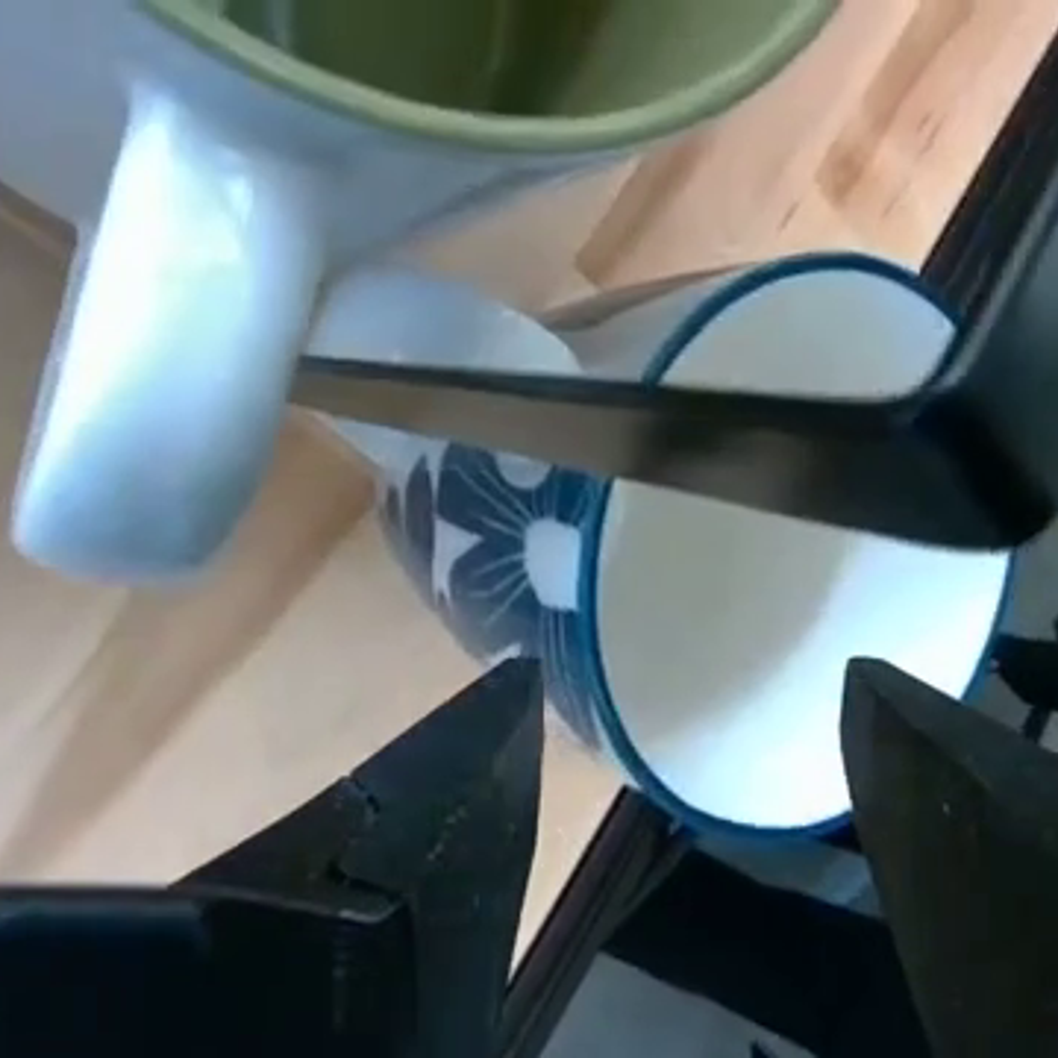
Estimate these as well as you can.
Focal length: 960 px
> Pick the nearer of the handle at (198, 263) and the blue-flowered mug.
the handle
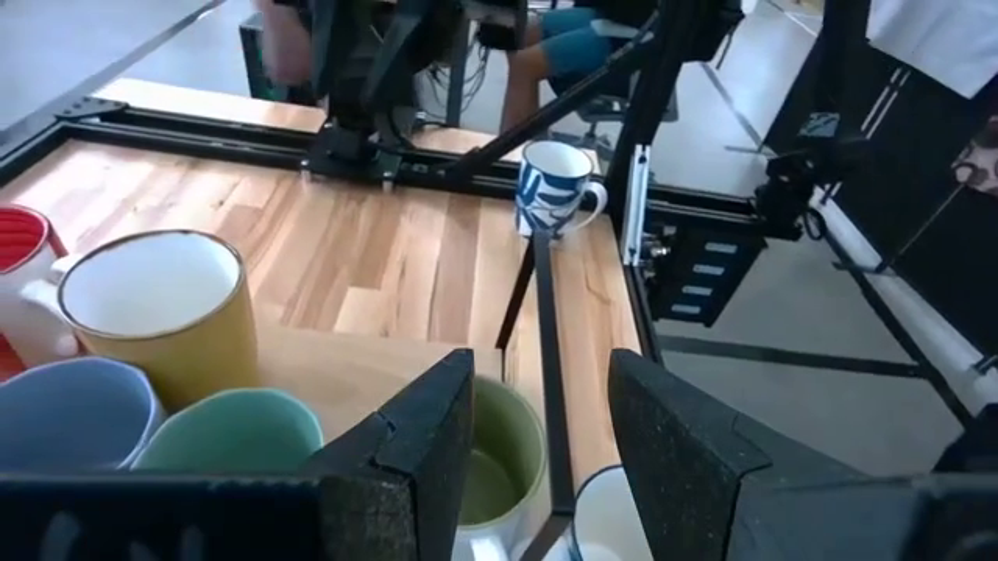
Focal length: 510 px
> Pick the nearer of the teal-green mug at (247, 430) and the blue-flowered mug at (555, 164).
the teal-green mug
